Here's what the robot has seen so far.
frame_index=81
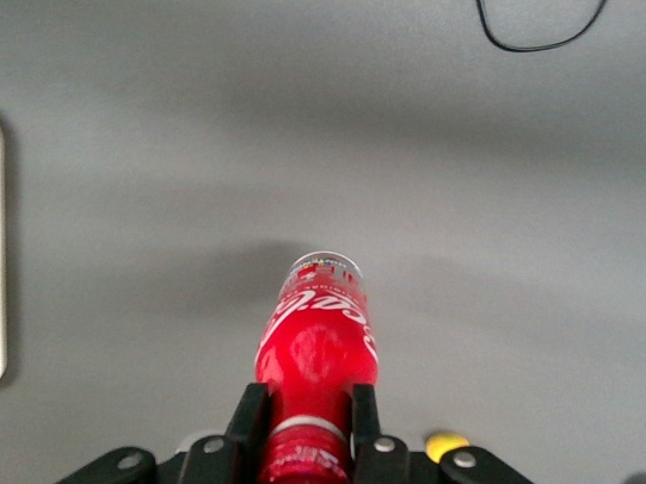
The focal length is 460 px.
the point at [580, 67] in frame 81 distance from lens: 36.4 centimetres
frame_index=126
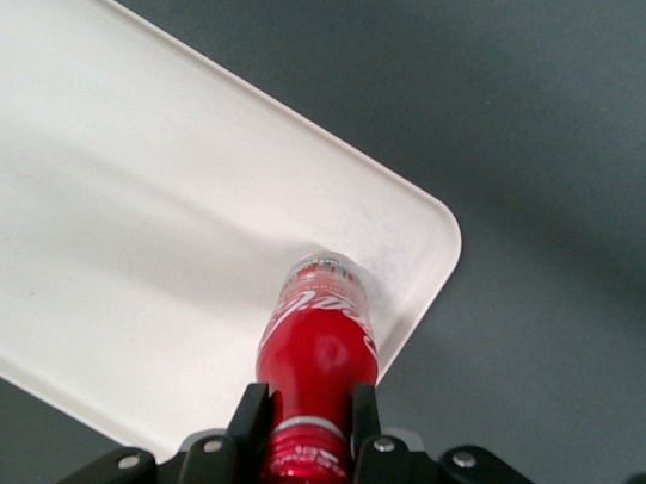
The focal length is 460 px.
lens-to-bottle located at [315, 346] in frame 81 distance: 16.4 centimetres
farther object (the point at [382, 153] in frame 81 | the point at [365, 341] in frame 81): the point at [382, 153] in frame 81
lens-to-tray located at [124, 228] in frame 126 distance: 32.4 centimetres
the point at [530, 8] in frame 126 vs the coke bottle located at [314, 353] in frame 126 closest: the coke bottle located at [314, 353] in frame 126
